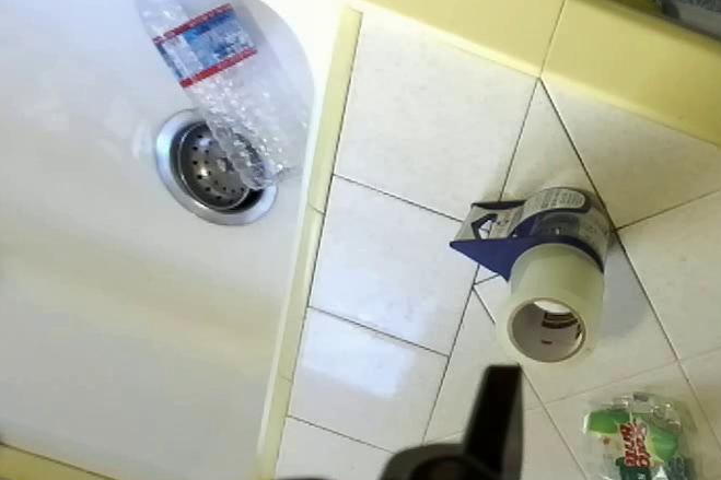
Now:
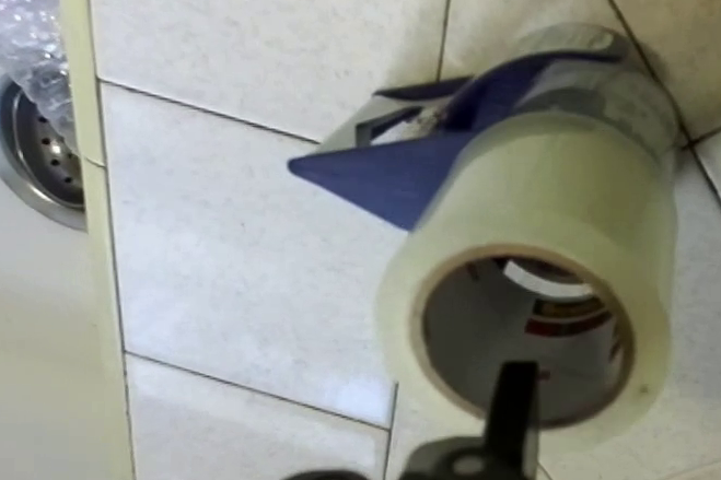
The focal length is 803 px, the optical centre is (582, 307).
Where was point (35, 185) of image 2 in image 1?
[189, 192]
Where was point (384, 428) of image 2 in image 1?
[446, 355]
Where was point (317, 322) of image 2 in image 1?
[421, 297]
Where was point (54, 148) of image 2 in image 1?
[201, 168]
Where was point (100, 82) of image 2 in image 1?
[333, 175]
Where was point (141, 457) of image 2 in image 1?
[301, 366]
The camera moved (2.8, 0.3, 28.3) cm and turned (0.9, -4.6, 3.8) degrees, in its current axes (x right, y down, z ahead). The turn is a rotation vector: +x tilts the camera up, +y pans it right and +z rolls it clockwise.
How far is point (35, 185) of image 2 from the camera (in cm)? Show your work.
In image 1: (189, 192)
Lens distortion: small
Without the rotation = (189, 192) rotated by (-0.9, 4.6, -3.8) degrees = (261, 232)
Shift in x = 261 − 35 = 226 px
Pixels from centre = 261 − 582 = -321 px
Depth = (focal length × move right − pixels from centre × move ahead) / shift = (803 × 2.8 − (-321) × 28.3) / 226 = (2248.4 − (-9084.3)) / 226 = 11332.7 / 226 = 50.1 cm
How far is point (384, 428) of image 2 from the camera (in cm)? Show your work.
In image 1: (446, 355)
Lens distortion: small
Without the rotation = (446, 355) rotated by (-0.9, 4.6, -3.8) degrees = (515, 374)
Shift in x = 515 − 384 = 131 px
Pixels from centre = 515 − 582 = -67 px
Depth = (focal length × move right − pixels from centre × move ahead) / shift = (803 × 2.8 − (-67) × 28.3) / 131 = (2248.4 − (-1896.1)) / 131 = 4144.5 / 131 = 31.6 cm
